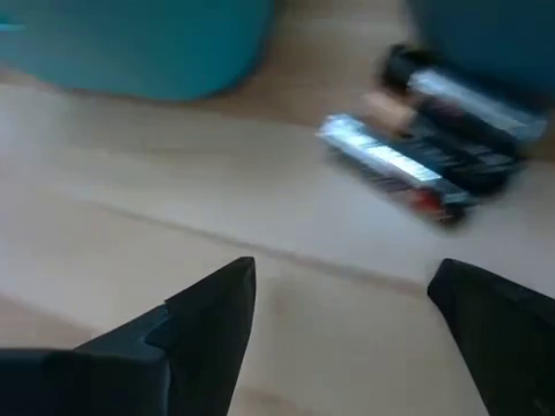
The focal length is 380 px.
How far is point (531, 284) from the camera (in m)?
0.09
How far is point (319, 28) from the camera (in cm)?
11.1
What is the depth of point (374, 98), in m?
0.10
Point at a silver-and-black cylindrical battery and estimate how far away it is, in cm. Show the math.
Location: (491, 120)
Edge pixels: (384, 64), (534, 141)
Size in the image = sqrt((534 - 384)^2 + (141 - 64)^2) = 169 px
Actual size: about 4.3 cm
Distance = focal length * actual size / size in the image = 380 * 4.3 / 169 = 9.7 cm
